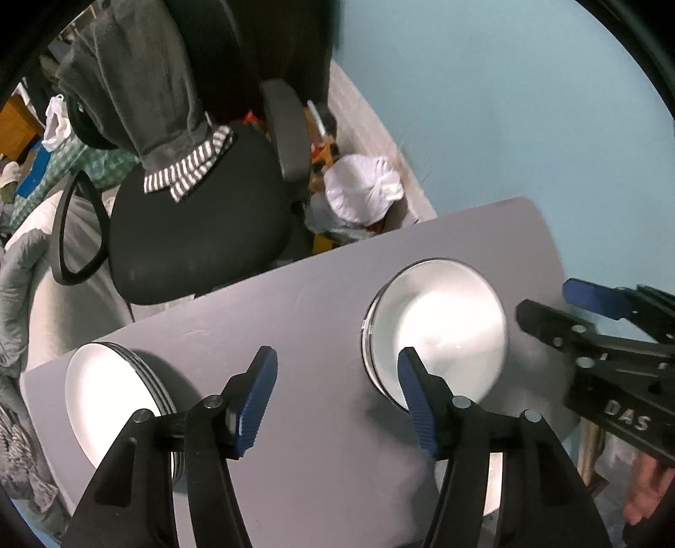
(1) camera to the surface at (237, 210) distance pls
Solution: about 458 mm
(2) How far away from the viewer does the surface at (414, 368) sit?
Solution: about 96 mm
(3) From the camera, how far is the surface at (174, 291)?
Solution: about 443 mm
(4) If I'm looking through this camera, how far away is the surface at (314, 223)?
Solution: about 687 mm
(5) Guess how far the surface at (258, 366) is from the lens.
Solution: about 99 mm
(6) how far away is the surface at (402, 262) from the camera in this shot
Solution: about 240 mm
